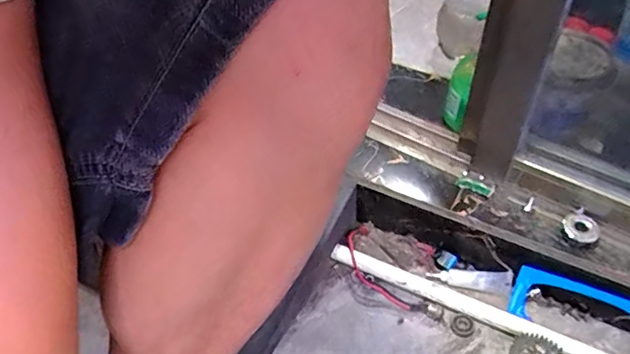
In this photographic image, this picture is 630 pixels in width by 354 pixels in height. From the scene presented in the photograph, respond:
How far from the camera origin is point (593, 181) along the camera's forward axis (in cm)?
59.0

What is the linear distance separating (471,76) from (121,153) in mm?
544

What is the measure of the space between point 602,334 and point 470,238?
180 millimetres

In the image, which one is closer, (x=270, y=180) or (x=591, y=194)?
(x=270, y=180)

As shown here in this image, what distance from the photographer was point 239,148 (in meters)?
0.21

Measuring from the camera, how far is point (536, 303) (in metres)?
0.62

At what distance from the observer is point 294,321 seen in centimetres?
60.7

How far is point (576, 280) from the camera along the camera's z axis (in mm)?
590

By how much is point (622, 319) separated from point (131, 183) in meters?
0.58

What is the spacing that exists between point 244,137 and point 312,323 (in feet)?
1.43

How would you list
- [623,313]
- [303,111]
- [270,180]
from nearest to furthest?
1. [303,111]
2. [270,180]
3. [623,313]

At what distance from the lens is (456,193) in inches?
25.58

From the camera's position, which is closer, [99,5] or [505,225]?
[99,5]

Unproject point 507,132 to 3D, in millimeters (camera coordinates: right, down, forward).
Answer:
(227, -52, 623)

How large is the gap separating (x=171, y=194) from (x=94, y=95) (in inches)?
2.04

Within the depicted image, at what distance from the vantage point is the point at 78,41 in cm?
18.5

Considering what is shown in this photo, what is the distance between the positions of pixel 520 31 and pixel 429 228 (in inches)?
10.18

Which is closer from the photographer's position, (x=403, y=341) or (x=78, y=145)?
(x=78, y=145)

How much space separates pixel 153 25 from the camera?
6.83 inches

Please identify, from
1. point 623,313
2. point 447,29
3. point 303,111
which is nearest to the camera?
point 303,111

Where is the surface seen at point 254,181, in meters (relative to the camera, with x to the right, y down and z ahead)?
(-0.025, 0.002, 0.221)

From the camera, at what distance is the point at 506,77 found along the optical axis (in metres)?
0.58

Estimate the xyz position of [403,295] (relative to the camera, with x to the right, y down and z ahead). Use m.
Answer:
(0.106, 0.142, 0.631)
